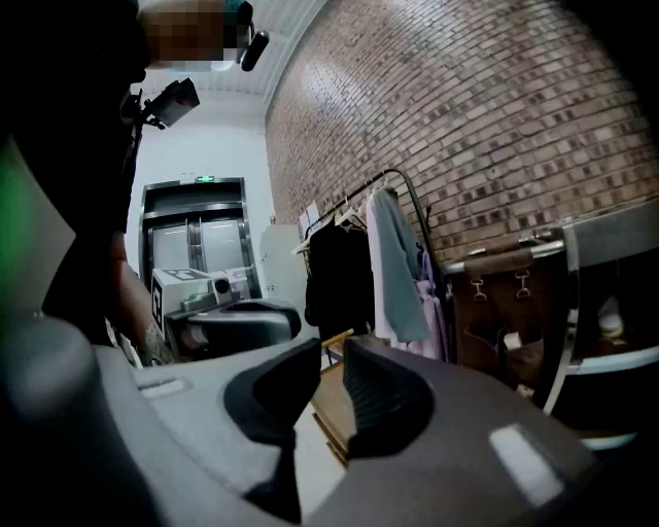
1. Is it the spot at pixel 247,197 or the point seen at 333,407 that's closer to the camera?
point seen at 333,407
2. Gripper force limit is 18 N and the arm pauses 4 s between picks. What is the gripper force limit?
The gripper force limit is 18 N.
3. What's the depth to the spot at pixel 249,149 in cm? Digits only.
281
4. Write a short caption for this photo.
A gripper's view of a clothes rack standing beside a brick wall, with metal doors in the background.
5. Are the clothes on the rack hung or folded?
The clothes are hung on the rack.
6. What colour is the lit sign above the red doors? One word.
Grey.
